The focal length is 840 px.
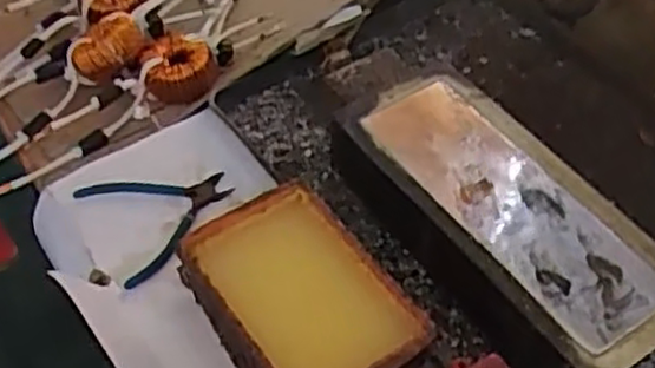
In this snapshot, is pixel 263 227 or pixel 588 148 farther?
pixel 588 148

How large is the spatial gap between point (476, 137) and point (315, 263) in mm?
197

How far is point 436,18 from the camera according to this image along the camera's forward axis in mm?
1014

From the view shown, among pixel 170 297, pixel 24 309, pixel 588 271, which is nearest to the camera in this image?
pixel 588 271

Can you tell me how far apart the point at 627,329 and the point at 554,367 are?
0.207 feet

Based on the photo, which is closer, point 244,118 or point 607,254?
point 607,254

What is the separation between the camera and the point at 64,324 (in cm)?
129.9

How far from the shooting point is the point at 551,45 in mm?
981

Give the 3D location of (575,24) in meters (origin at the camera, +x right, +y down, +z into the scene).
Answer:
(0.302, -0.195, 1.028)

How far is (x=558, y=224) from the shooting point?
0.708m

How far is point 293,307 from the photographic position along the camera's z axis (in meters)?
0.703

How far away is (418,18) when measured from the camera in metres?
1.010

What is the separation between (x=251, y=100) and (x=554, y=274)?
385 mm

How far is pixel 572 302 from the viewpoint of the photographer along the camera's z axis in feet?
2.181

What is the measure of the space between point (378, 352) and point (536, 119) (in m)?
0.349

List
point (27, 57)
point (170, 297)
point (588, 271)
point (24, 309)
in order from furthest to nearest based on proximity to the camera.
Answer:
point (24, 309) → point (27, 57) → point (170, 297) → point (588, 271)

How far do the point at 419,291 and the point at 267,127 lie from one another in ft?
0.827

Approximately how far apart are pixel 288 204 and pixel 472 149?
17.7 centimetres

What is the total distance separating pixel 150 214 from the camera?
81.8cm

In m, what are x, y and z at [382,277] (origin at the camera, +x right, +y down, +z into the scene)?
(0.046, 0.078, 0.697)

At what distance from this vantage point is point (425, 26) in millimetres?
1002

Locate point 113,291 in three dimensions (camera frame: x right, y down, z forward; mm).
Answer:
(-190, 96, 750)

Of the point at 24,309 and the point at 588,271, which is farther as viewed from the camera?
the point at 24,309
